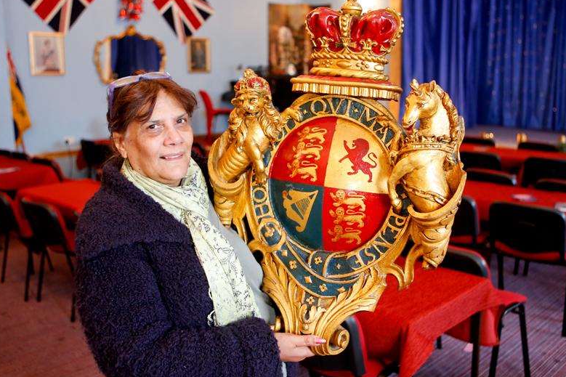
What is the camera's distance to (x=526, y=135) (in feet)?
28.8

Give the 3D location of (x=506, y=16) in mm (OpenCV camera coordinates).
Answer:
(3539, -2723, 8686)

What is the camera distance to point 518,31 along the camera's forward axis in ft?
28.3

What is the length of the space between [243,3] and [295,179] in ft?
30.7

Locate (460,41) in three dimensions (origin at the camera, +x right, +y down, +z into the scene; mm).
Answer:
(2942, -2447, 9121)

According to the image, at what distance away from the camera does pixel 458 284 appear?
8.39 feet

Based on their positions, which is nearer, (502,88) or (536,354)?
(536,354)

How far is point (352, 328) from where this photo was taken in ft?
6.97

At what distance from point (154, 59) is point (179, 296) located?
8157 millimetres

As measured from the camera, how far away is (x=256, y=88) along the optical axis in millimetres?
1186

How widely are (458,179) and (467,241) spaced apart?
3197 mm

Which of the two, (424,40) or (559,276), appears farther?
(424,40)

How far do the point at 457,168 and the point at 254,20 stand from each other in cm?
960

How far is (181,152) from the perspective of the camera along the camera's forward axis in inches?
51.7

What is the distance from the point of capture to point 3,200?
424cm

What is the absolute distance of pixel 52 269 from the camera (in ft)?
15.7

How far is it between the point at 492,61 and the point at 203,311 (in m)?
8.86

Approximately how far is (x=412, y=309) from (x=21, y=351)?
2483 millimetres

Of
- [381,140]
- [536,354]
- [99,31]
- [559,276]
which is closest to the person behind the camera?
[381,140]

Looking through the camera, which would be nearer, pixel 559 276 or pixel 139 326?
pixel 139 326

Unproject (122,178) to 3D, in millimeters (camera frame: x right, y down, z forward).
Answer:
(-379, -24, 1303)

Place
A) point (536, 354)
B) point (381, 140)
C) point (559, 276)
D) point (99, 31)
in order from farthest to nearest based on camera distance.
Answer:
point (99, 31)
point (559, 276)
point (536, 354)
point (381, 140)

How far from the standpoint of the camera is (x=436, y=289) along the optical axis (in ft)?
8.18
